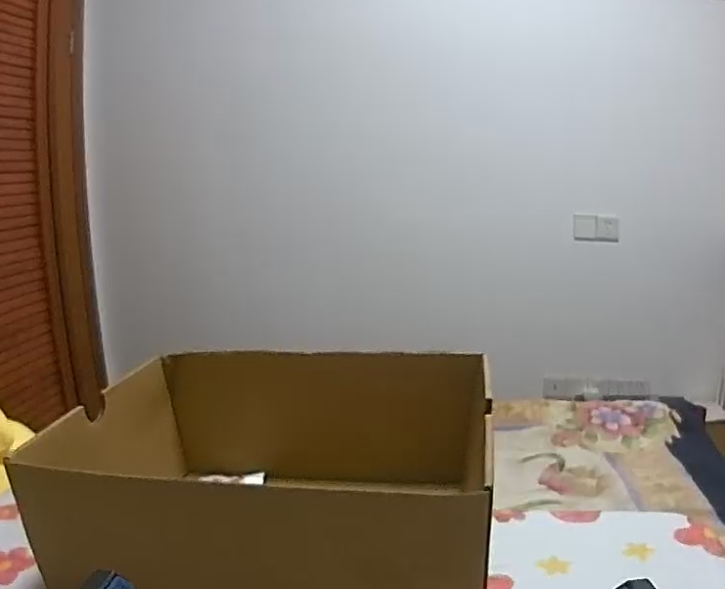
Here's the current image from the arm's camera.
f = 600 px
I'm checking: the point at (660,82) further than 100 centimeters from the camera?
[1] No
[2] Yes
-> 2
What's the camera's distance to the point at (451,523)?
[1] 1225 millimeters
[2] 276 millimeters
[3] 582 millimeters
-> 2
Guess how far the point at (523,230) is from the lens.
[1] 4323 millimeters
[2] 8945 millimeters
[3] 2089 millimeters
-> 3
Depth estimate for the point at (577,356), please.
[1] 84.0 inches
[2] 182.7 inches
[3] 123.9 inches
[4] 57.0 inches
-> 1
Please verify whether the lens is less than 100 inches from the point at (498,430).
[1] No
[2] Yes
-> 2
